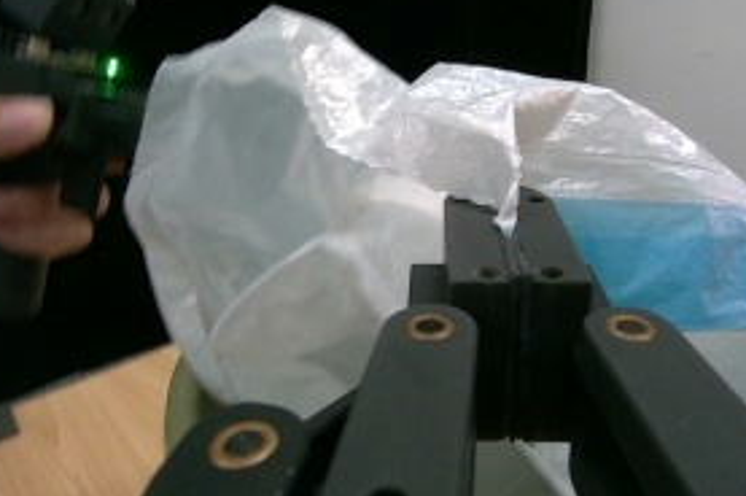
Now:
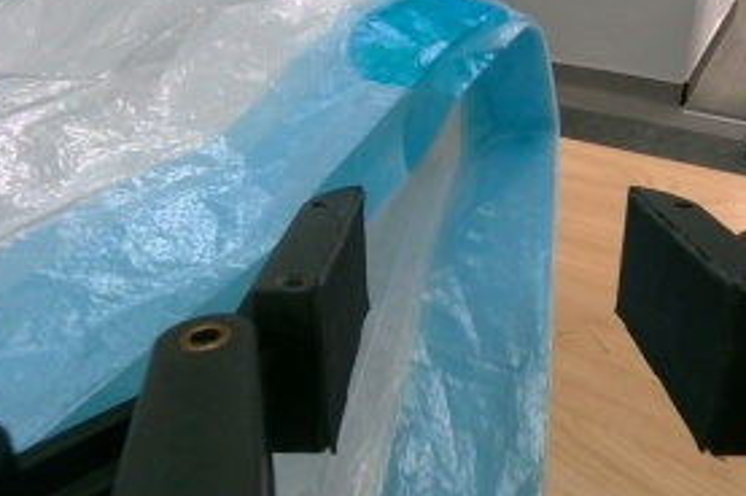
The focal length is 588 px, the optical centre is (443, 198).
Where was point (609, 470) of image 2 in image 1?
out of view
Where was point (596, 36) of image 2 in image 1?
hidden
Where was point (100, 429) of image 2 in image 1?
on the gripper
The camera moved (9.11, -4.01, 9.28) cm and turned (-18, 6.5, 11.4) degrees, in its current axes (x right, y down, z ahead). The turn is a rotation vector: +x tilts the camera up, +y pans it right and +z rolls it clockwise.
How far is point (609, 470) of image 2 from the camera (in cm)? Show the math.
Match in image 1: out of view, so can't triangulate
Depth ~ 28.8 cm
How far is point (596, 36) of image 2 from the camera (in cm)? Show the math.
Match in image 1: hidden, so can't triangulate
Depth ~ 183.3 cm
